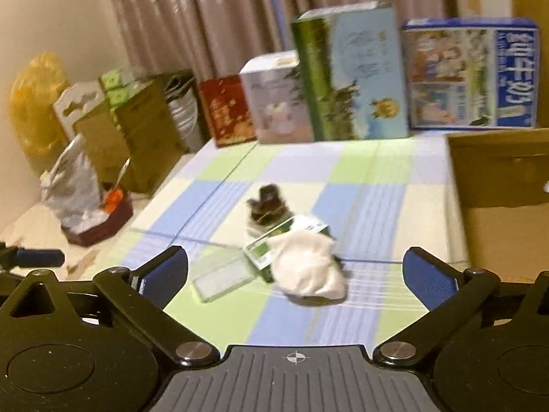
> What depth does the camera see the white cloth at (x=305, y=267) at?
The depth is 39.9 centimetres.
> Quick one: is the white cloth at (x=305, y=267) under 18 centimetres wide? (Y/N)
Y.
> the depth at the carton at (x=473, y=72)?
It's about 59.4 centimetres away.
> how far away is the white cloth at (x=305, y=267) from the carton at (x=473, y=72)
Around 48.8 centimetres, point to point.
